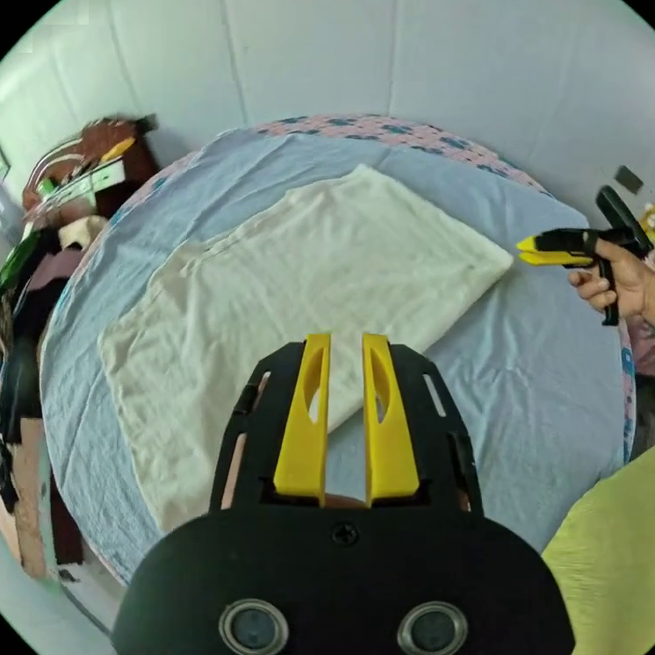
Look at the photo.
Seen from the camera, of the spot at pixel 363,305 and the spot at pixel 449,153 the further one is the spot at pixel 449,153.
The camera sees the spot at pixel 392,257 at a depth of 43.6 centimeters.
Out of the spot at pixel 224,355 and the spot at pixel 352,449, the one further from the camera is the spot at pixel 224,355.
Ranking the spot at pixel 231,183 and the spot at pixel 281,129 by depth, the farther comes out as the spot at pixel 281,129.
The straight-line distance between the spot at pixel 231,183 and the spot at pixel 392,257 is 50.9 centimeters.
